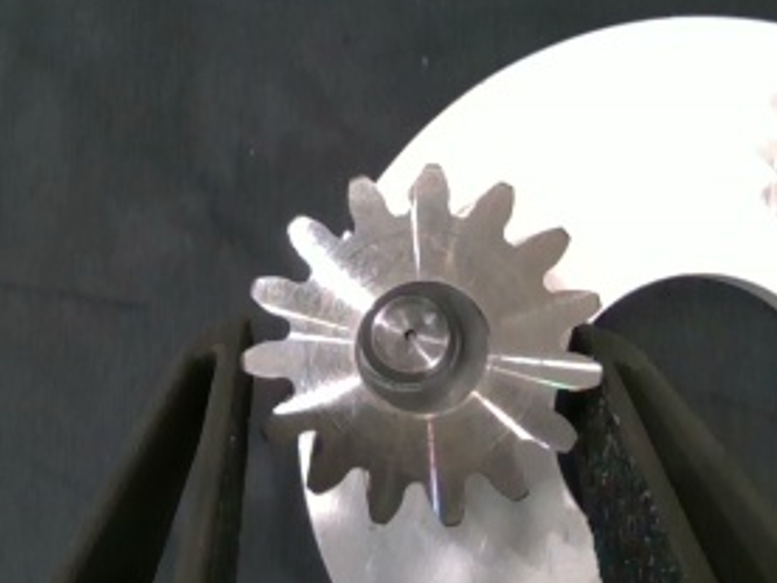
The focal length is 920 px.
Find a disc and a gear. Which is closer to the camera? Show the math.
Disc: pixel (654, 125), depth ≈ 15.7 cm
Gear: pixel (423, 361), depth ≈ 11.0 cm
Depths: 11.0 < 15.7
Closer to the camera: gear
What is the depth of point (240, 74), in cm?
16.4
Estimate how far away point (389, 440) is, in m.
0.107
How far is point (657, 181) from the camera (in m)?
0.157
